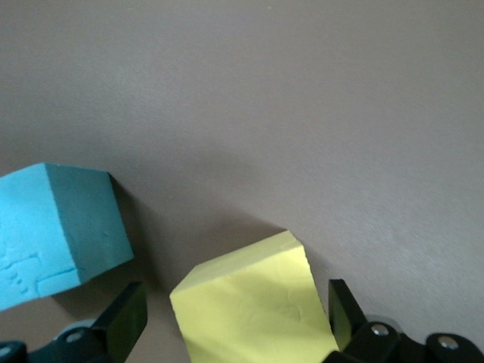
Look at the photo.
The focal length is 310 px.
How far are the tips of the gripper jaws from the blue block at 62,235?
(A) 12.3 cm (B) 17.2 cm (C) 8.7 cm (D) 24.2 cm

C

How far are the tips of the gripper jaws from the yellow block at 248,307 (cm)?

2.8 cm

